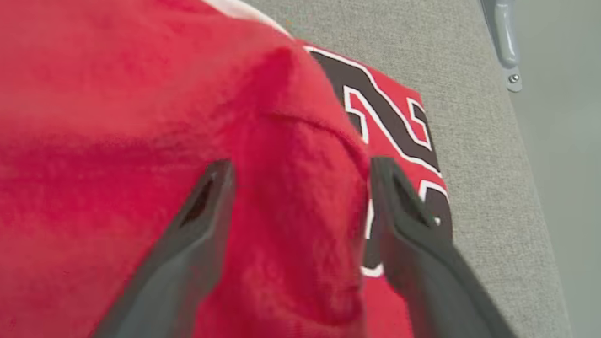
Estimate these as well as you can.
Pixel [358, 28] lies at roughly 0.241 m from the camera.
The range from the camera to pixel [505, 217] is 0.234 m.
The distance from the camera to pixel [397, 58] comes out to 0.245 m.
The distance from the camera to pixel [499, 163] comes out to 0.248 m.
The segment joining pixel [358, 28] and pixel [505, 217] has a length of 0.135 m.
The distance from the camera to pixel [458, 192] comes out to 0.227 m.
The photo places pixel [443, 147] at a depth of 0.234 m.
